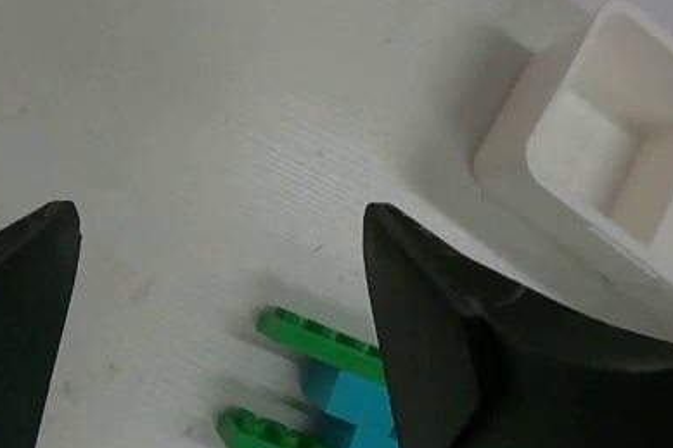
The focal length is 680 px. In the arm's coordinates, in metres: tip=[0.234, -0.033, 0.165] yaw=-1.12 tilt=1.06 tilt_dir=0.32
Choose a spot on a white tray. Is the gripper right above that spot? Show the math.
White tray: at (623, 149)
Where the gripper would land: (162, 233)
Error right in the image ≈ 0.245 m
Error up in the image ≈ 0.044 m
Image right, in the arm's axes = (cos(yaw), sin(yaw)) = (cos(-1.12), sin(-1.12)) = (0.436, -0.900)
Image up, in the arm's axes = (-sin(yaw), cos(yaw)) = (0.900, 0.436)
Move = error right × image right + error up × image up = 0.245 × (0.436, -0.900) + 0.044 × (0.900, 0.436) = (0.146, -0.201) m
Goal = tip + move = (0.234, -0.033) + (0.146, -0.201) = (0.380, -0.234) m
Distance to move = √(0.146² + (-0.201)²) = 0.248 m
Lined up (within 0.02 m)? 0.248 ≥ 0.02, so no
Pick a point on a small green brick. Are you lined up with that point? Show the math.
Small green brick: at (265, 443)
Where the gripper would land: (162, 233)
Error right in the image ≈ 0.041 m
Error up in the image ≈ -0.085 m
Image right, in the arm's axes = (cos(yaw), sin(yaw)) = (cos(-1.12), sin(-1.12)) = (0.436, -0.900)
Image up, in the arm's axes = (-sin(yaw), cos(yaw)) = (0.900, 0.436)
Move = error right × image right + error up × image up = 0.041 × (0.436, -0.900) + (-0.085) × (0.900, 0.436) = (-0.059, -0.074) m
Goal = tip + move = (0.234, -0.033) + (-0.059, -0.074) = (0.175, -0.107) m
Distance to move = √((-0.059)² + (-0.074)²) = 0.095 m
Lined up (within 0.02 m)? 0.095 ≥ 0.02, so no
